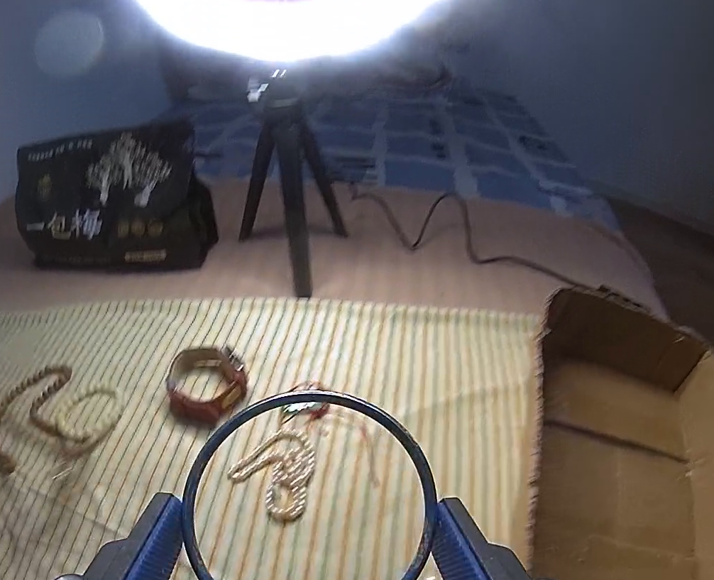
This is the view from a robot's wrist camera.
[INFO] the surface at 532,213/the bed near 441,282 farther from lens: The surface at 532,213.
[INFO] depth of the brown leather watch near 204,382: 31.0 cm.
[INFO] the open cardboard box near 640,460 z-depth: 26.4 cm.
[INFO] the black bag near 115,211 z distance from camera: 39.7 cm.
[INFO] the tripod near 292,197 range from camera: 38.1 cm.
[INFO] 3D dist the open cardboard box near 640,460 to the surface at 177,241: 45.4 cm.
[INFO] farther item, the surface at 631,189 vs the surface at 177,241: The surface at 631,189.
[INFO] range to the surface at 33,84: 58.6 cm.
